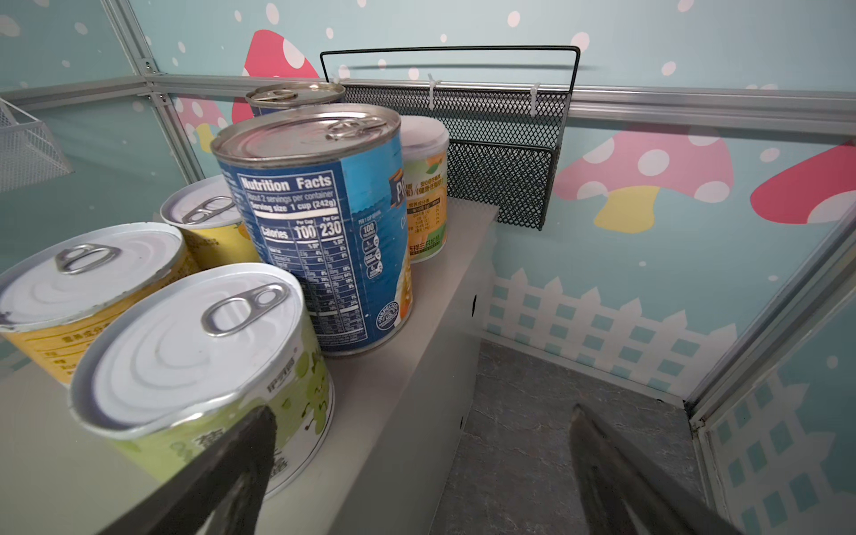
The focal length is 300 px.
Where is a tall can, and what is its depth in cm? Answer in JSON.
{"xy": [320, 232], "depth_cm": 12.6}
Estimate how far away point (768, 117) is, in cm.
29.8
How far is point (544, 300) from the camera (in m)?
0.557
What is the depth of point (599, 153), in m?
0.401
